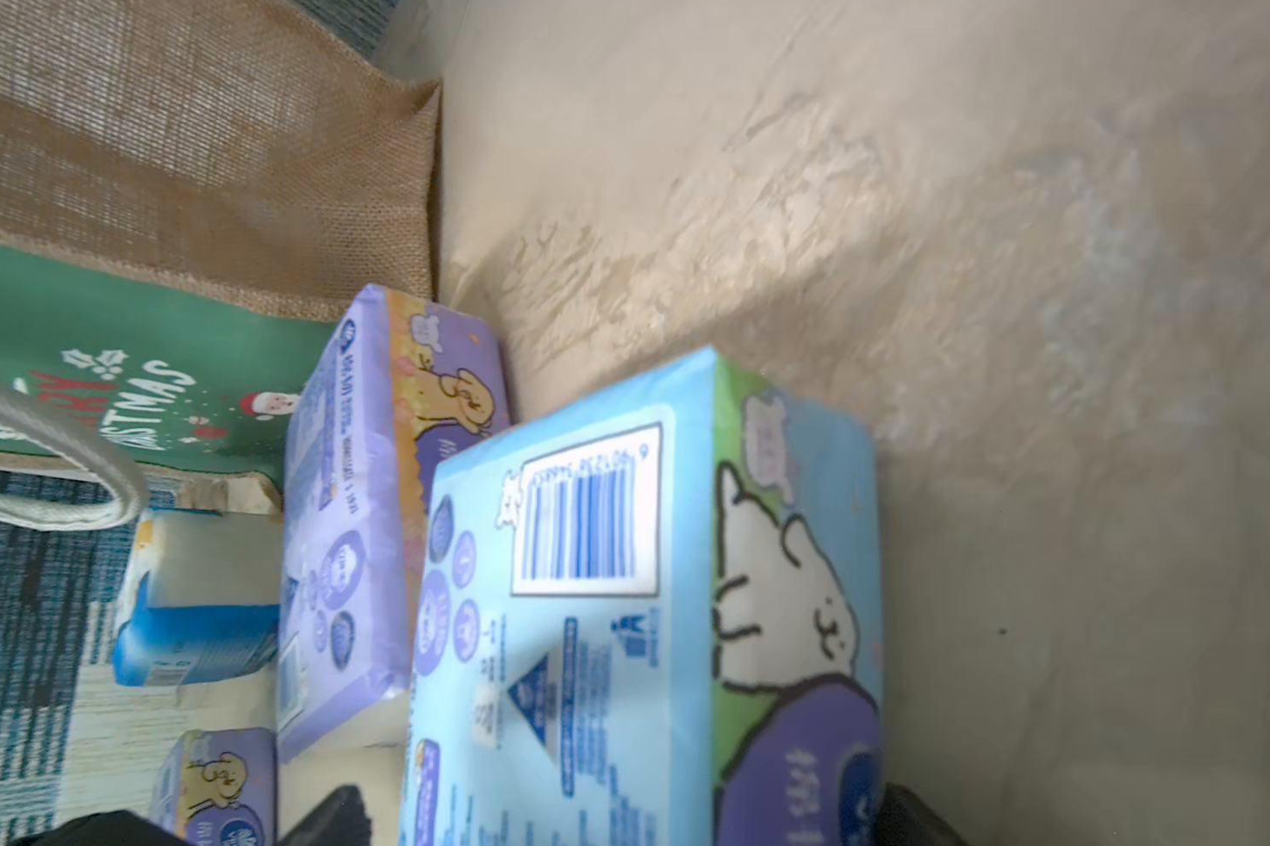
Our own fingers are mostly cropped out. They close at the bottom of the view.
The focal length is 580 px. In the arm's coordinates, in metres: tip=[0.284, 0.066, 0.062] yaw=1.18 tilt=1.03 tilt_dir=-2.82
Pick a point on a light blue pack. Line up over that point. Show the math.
Light blue pack: at (644, 773)
Spot straight below the gripper: (625, 826)
Error right in the image ≈ 0.012 m
Error up in the image ≈ 0.009 m
Image right, in the arm's axes = (cos(yaw), sin(yaw)) = (cos(1.18), sin(1.18)) = (0.381, 0.925)
Image up, in the arm's axes = (-sin(yaw), cos(yaw)) = (-0.925, 0.381)
Move = error right · image right + error up · image up = 0.012 · (0.381, 0.925) + 0.009 · (-0.925, 0.381) = (-0.004, 0.015) m
Goal = tip + move = (0.284, 0.066) + (-0.004, 0.015) = (0.280, 0.081) m
Length of the move = √((-0.004)² + 0.015²) = 0.016 m
Lined up before moving (within 0.02 m)? 0.016 < 0.02, so yes
